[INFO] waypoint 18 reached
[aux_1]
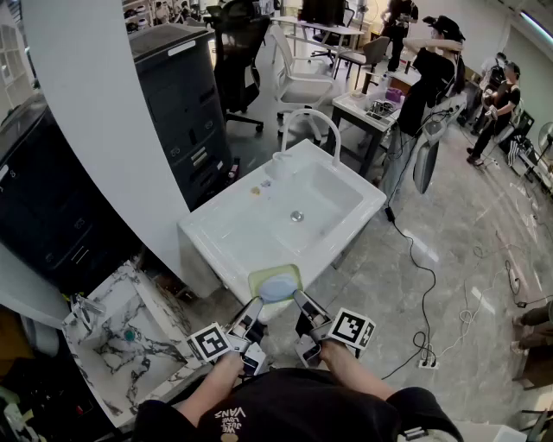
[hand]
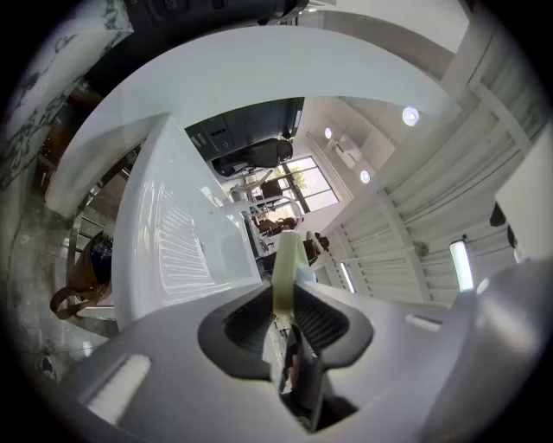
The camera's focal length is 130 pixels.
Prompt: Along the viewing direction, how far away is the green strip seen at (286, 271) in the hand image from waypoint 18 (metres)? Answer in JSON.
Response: {"answer_m": 0.11}

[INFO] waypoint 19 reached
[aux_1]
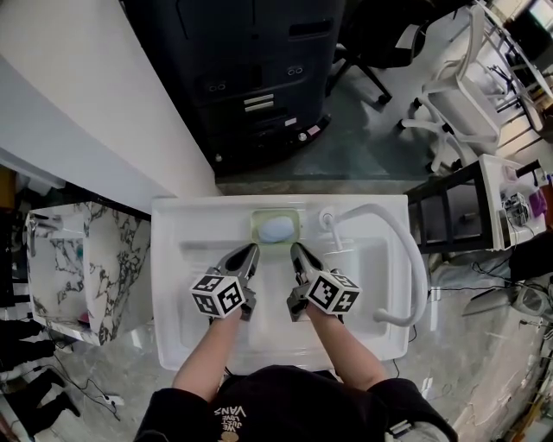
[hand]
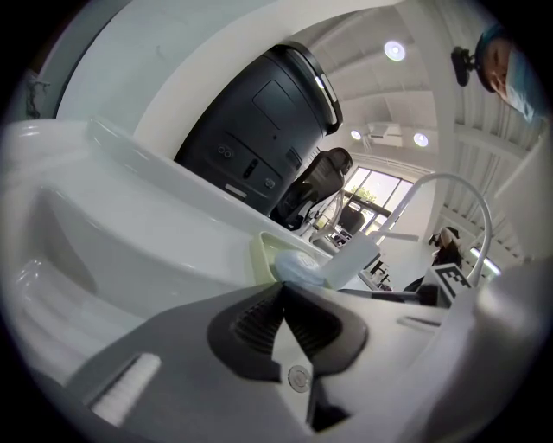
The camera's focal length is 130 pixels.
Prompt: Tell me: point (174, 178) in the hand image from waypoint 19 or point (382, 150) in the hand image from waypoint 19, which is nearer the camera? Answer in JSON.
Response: {"answer": "point (174, 178) in the hand image from waypoint 19"}

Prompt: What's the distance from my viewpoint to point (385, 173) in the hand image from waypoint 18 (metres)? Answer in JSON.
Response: {"answer_m": 1.46}

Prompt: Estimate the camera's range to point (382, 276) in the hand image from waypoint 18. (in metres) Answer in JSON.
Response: {"answer_m": 2.45}

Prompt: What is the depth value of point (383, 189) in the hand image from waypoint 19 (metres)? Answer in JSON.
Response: {"answer_m": 4.46}

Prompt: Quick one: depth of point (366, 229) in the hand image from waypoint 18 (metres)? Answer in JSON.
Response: {"answer_m": 2.70}

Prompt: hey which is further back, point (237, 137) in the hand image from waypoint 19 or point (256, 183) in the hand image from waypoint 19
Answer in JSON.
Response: {"answer": "point (256, 183) in the hand image from waypoint 19"}

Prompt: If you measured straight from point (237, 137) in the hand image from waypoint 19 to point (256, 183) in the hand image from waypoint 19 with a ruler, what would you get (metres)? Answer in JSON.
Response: {"answer_m": 0.20}

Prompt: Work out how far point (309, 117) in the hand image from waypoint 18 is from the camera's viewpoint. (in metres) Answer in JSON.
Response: {"answer_m": 5.03}

